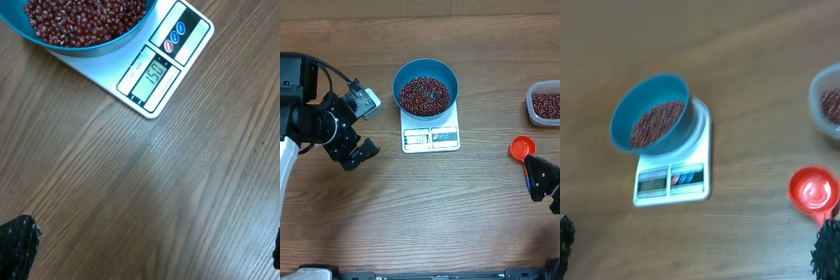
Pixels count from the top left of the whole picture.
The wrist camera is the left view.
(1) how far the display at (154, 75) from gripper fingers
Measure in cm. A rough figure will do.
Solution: 25 cm.
